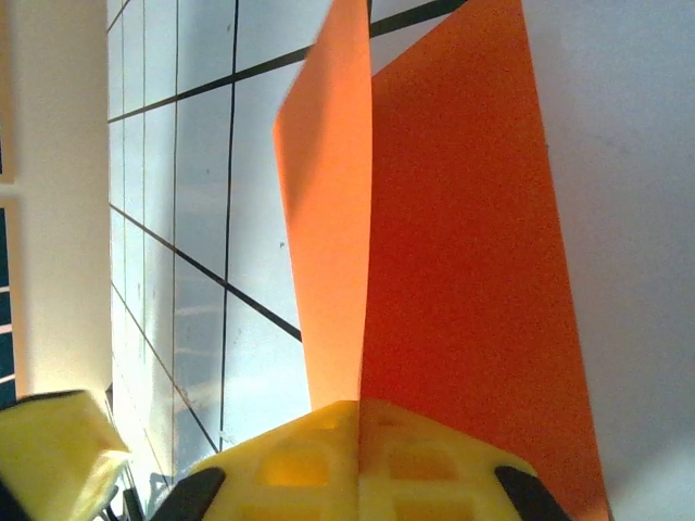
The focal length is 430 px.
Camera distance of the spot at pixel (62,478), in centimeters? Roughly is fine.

15 cm.

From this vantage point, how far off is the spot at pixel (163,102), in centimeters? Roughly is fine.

30 cm.

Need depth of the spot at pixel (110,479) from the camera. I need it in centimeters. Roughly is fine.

16 cm.

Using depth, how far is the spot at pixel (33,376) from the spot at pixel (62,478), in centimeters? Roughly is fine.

56 cm.

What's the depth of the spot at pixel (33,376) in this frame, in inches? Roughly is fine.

23 in.

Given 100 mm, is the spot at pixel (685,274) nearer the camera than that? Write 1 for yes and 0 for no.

1

